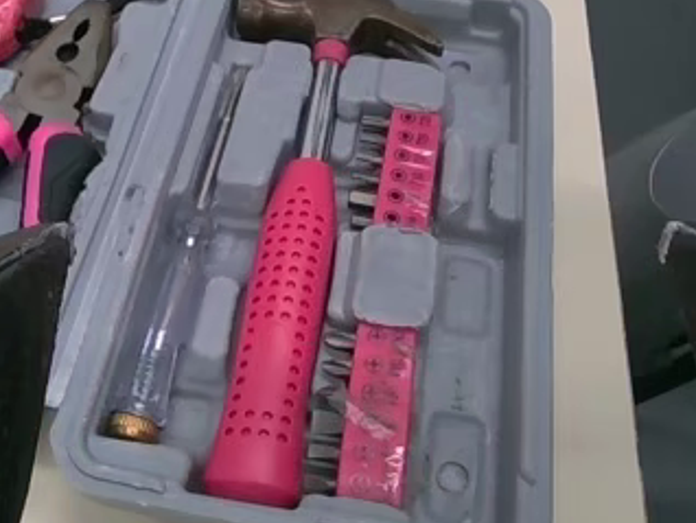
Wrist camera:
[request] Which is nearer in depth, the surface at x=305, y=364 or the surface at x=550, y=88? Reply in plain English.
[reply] Weighing the surface at x=305, y=364 against the surface at x=550, y=88 for camera distance, the nearer is the surface at x=305, y=364.
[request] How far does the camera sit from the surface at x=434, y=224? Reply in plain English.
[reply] From the look of it, the surface at x=434, y=224 is 0.257 m from the camera.
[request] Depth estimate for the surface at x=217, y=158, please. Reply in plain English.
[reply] The camera's distance to the surface at x=217, y=158 comes out to 0.261 m.
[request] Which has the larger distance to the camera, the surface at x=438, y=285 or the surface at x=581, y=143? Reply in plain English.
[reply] In terms of distance to the camera, between the surface at x=438, y=285 and the surface at x=581, y=143 the larger belongs to the surface at x=581, y=143.
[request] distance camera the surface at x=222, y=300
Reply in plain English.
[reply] The camera sees the surface at x=222, y=300 at a depth of 0.238 m.
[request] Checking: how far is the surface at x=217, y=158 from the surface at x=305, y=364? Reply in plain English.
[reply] A string stretched from the surface at x=217, y=158 to the surface at x=305, y=364 would measure 0.073 m.
